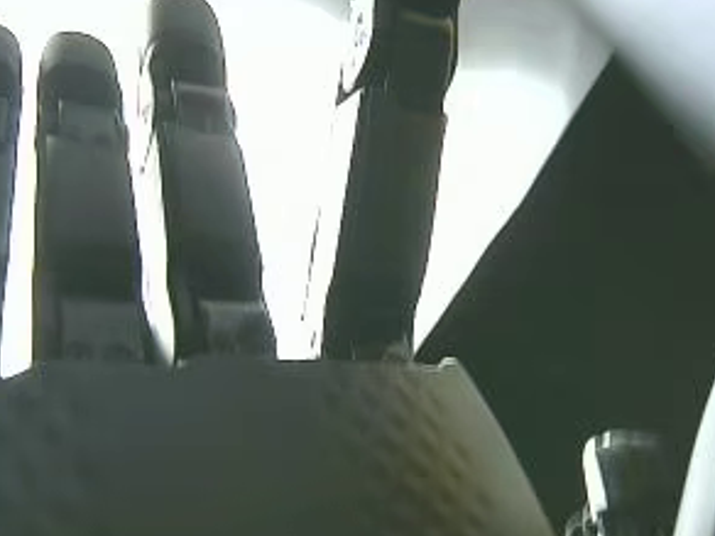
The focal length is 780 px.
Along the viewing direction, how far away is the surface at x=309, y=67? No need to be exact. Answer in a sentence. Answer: From the viewpoint of this photo, the surface at x=309, y=67 is 41 cm away.
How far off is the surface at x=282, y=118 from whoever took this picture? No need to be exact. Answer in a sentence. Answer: Seen from the camera, the surface at x=282, y=118 lies at a depth of 42 cm.
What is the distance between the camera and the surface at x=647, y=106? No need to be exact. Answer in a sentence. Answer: The distance from the camera to the surface at x=647, y=106 is 68 cm.
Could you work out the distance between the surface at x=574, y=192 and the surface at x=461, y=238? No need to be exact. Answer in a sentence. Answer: The real-world distance between the surface at x=574, y=192 and the surface at x=461, y=238 is approximately 16 cm.
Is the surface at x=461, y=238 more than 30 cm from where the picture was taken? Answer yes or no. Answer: yes
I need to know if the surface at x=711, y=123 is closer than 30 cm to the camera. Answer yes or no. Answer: no
